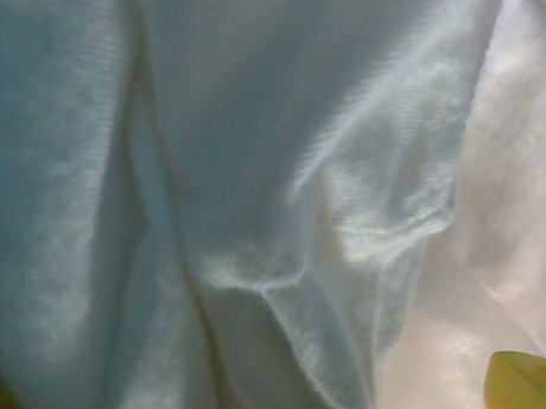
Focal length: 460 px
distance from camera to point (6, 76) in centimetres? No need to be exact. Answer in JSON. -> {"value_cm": 6}
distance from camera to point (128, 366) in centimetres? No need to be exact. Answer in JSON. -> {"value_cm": 7}
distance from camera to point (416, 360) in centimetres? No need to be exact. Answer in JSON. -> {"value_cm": 12}
